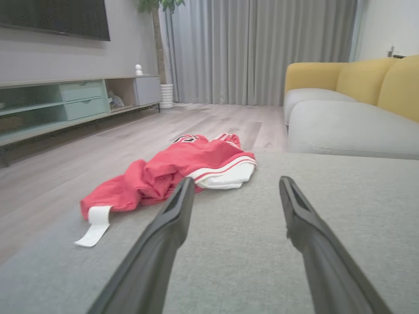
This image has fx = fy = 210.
Operator: How do the spot at column 193, row 139 and the low TV cabinet at column 43, row 105 compare, which is closer to the camera?
Robot: spot at column 193, row 139
Operator: How do the spot at column 262, row 39 and the spot at column 157, row 233 compare, which is closer to the camera?
Robot: spot at column 157, row 233
Operator: How do the spot at column 244, row 137 and the spot at column 131, row 43 compare, which is closer to the camera?
Robot: spot at column 244, row 137
